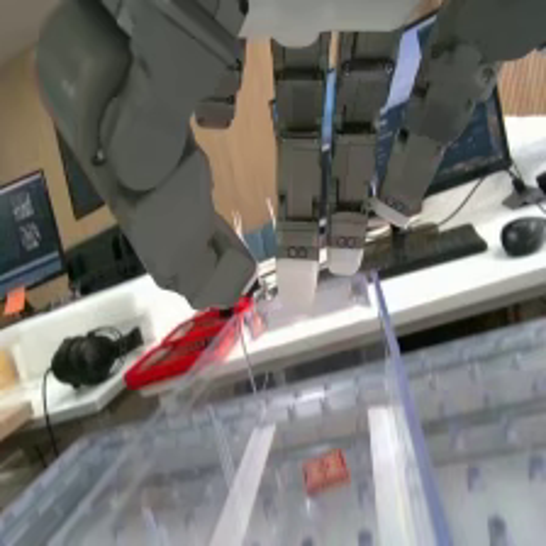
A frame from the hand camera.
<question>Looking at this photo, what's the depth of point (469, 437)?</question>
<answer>0.168 metres.</answer>
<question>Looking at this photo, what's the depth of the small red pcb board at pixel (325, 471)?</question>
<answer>0.182 metres.</answer>
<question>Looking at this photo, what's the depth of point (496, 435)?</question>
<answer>0.162 metres.</answer>
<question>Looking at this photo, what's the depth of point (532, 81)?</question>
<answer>2.009 metres.</answer>
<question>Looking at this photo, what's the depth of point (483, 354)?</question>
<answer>0.222 metres.</answer>
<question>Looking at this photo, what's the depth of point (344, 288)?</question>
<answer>0.229 metres.</answer>
